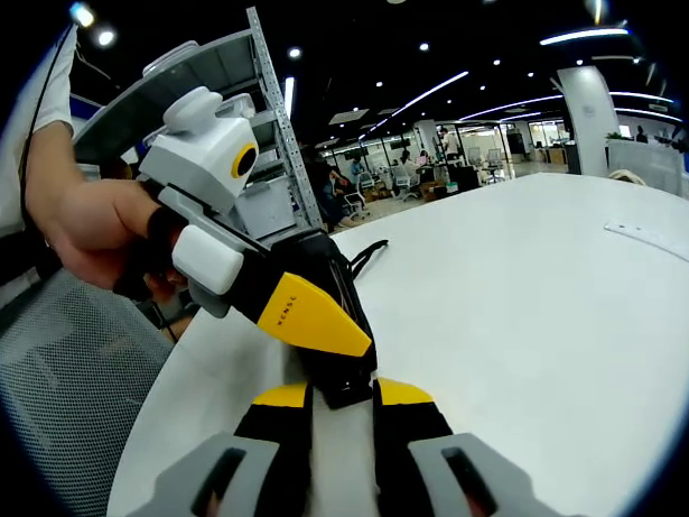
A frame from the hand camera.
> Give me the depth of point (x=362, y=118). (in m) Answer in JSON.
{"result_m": 4.922}
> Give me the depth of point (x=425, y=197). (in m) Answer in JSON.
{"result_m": 4.199}
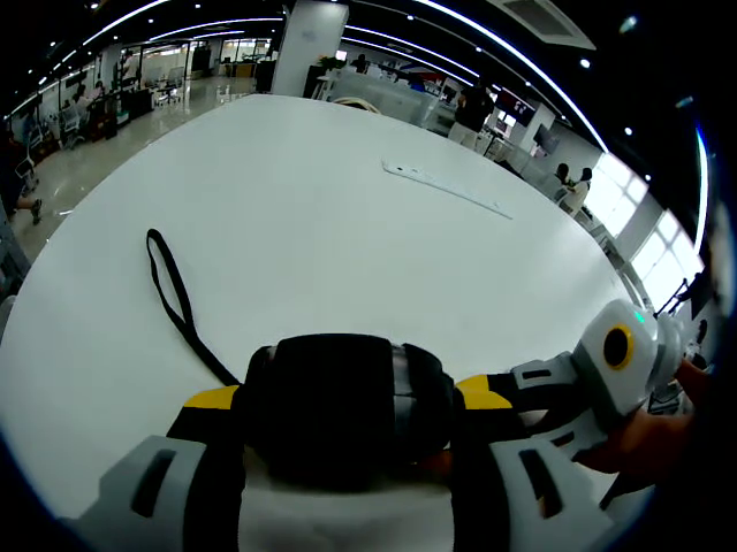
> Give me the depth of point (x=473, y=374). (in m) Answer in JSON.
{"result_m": 0.170}
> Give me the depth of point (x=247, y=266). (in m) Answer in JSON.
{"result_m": 0.176}
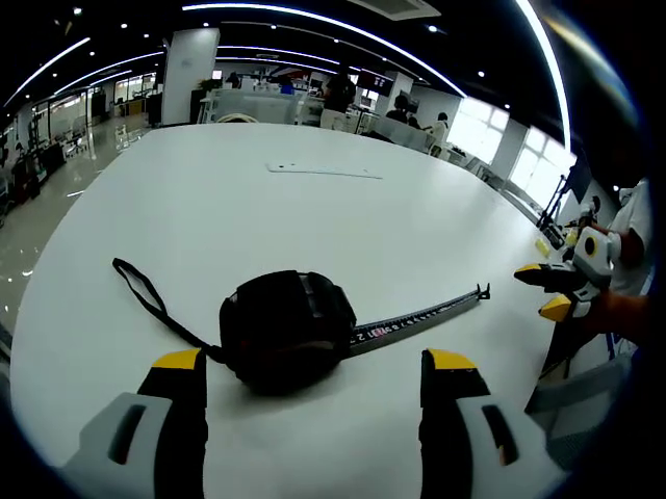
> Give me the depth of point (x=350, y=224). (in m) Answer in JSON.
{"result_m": 0.331}
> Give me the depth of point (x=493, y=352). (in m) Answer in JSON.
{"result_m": 0.198}
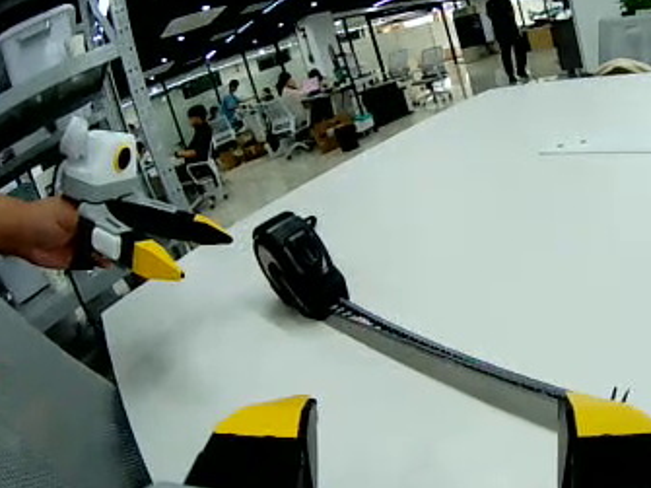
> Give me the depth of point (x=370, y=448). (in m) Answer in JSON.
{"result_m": 0.212}
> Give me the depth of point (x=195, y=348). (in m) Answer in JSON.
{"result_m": 0.391}
